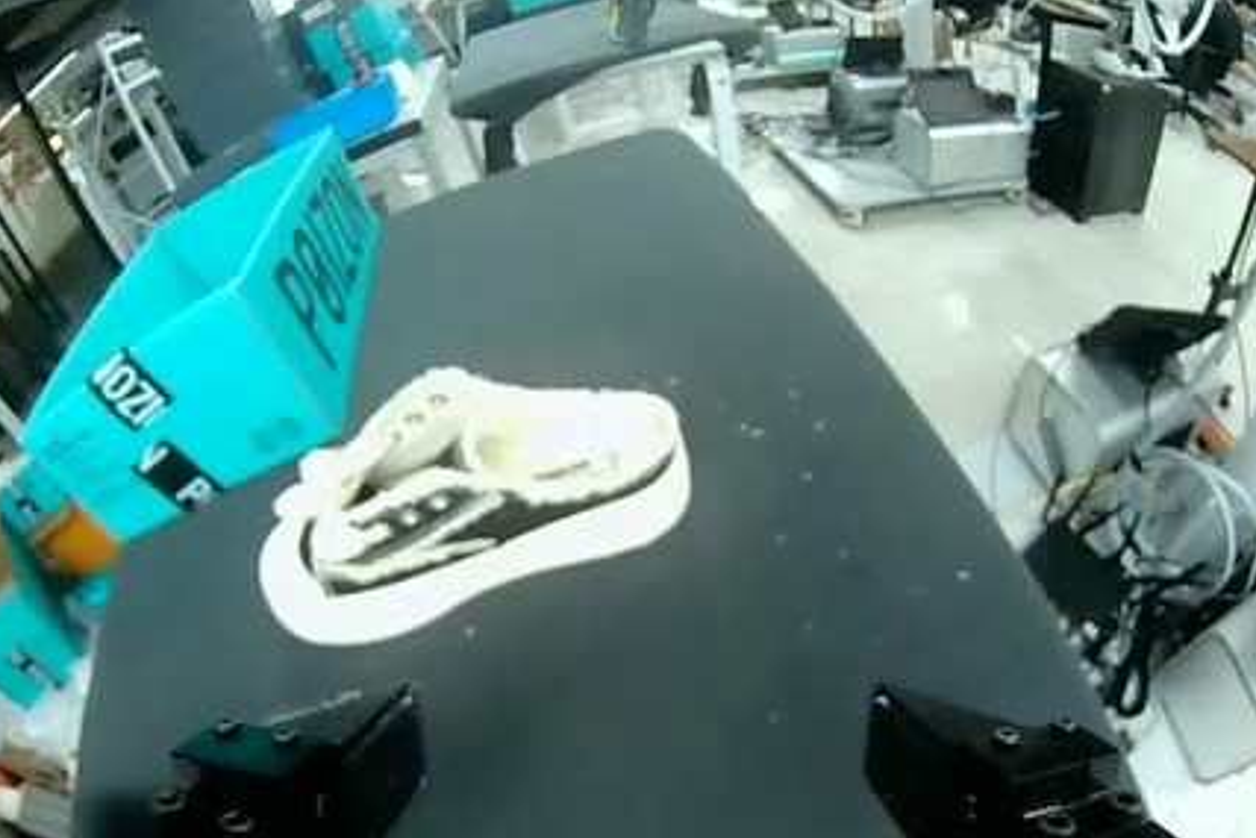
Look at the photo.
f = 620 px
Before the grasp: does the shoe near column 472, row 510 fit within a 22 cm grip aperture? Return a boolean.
true

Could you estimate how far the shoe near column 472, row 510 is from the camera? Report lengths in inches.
10.8 in

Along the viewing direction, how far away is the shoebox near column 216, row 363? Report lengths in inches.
14.3 in

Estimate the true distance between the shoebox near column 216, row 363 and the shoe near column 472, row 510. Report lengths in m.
0.261 m

